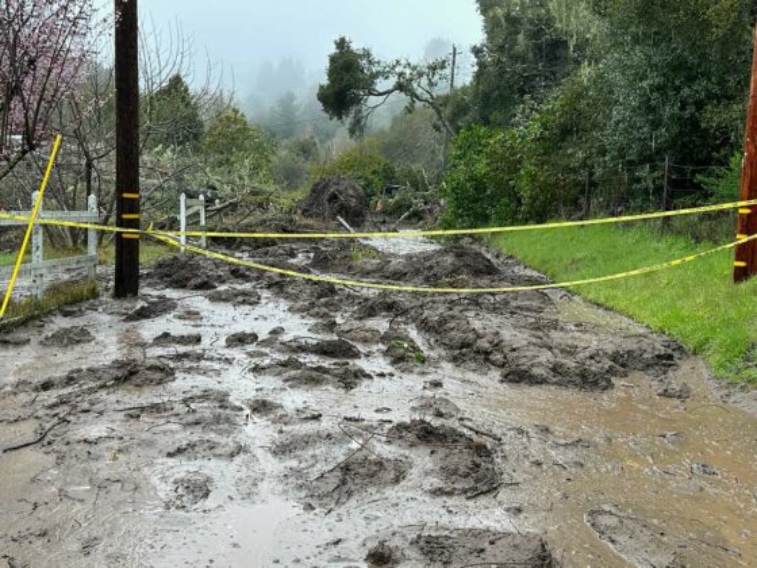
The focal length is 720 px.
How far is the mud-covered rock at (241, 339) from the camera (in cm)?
850.0
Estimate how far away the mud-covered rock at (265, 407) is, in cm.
604.3
